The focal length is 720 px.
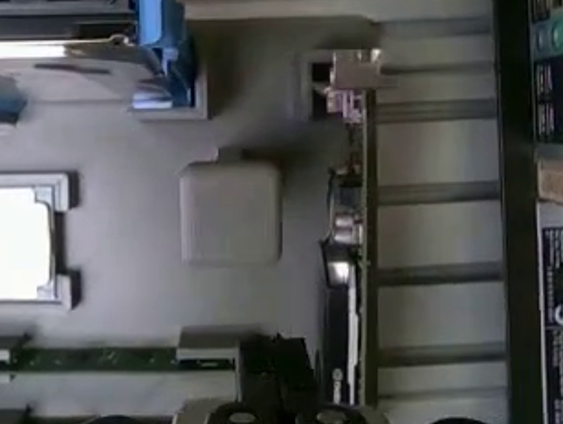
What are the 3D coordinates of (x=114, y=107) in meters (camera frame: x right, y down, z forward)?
(-0.079, -0.049, 0.333)

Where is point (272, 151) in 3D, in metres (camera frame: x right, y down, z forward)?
(-0.005, -0.029, 0.341)

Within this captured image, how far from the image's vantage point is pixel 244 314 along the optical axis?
0.348m

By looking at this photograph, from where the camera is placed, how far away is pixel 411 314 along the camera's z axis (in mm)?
358

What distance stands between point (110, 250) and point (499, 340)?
0.626 feet

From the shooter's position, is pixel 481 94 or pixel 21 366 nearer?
pixel 21 366

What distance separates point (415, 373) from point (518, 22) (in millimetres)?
171

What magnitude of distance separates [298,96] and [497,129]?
0.097m

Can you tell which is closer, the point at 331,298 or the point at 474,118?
the point at 331,298

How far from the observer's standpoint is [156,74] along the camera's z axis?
9.33 inches

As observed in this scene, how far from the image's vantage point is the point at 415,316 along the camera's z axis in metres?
0.358

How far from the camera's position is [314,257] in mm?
347

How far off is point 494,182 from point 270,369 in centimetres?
23.8

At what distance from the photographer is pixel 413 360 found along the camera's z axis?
0.361 m

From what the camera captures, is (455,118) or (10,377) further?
(455,118)

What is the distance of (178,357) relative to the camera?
12.81 inches

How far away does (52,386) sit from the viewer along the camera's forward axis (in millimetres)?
345

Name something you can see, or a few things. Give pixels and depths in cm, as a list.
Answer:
- ram (101, 357): 33.4 cm
- grey holder tray (127, 129): 33.5 cm
